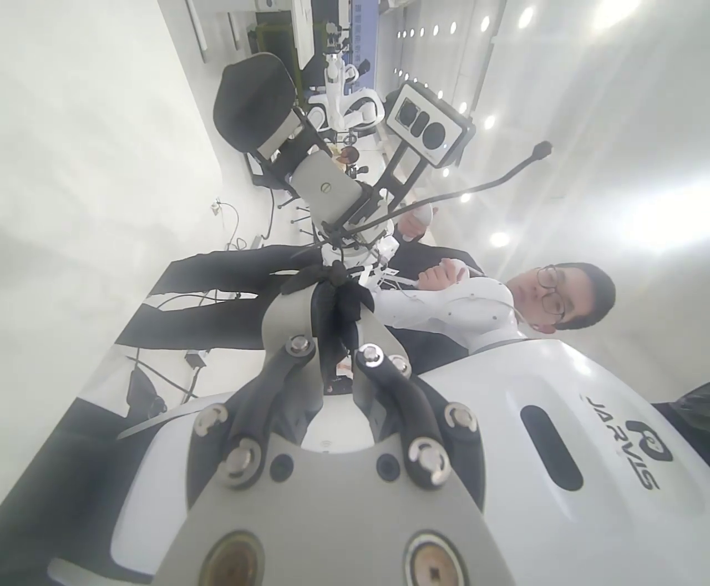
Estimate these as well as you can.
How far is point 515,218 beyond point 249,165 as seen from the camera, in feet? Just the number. 5.8
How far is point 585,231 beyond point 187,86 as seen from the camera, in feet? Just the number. 9.1
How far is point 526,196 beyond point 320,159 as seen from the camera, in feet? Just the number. 12.2
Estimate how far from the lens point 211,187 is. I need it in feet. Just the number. 1.8
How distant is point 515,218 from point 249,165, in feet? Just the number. 13.7
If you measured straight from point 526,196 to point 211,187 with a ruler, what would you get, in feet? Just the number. 15.9
